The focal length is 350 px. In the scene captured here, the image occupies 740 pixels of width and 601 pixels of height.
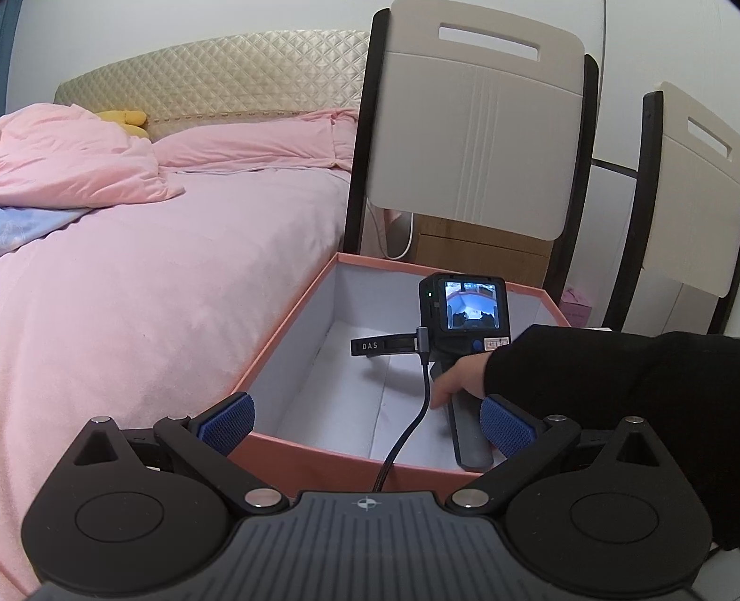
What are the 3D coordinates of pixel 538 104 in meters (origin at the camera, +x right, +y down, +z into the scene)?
(0.230, -0.270, 0.387)

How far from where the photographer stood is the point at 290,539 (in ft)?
0.154

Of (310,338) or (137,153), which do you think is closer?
(310,338)

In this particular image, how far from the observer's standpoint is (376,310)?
0.491 metres

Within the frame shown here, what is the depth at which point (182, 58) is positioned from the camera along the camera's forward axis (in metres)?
0.989

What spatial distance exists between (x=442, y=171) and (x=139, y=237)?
0.381 m

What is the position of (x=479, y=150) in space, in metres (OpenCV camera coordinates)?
(0.146, -0.201, 0.425)

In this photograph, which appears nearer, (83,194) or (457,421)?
(457,421)

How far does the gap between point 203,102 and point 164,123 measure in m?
0.199

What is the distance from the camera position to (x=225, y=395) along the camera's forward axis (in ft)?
0.671

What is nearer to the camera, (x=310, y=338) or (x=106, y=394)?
(x=106, y=394)

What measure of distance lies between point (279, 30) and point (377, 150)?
99.0 cm

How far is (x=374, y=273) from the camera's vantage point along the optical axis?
47.0 cm

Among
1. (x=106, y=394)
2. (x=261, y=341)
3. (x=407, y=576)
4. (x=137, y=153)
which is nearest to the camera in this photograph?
(x=407, y=576)

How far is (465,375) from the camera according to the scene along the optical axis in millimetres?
280

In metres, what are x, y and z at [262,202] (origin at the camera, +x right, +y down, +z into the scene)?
(-0.149, -0.137, 0.461)

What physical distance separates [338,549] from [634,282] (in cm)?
57.5

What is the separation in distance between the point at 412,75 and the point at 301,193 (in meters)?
0.247

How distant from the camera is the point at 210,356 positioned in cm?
21.2

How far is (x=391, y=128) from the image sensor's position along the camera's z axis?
0.430 meters

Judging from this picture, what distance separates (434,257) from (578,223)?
1.726 ft

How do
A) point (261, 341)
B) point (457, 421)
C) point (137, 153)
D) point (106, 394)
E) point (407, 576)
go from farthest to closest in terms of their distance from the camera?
point (137, 153) > point (457, 421) > point (261, 341) > point (106, 394) > point (407, 576)

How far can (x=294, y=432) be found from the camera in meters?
0.321
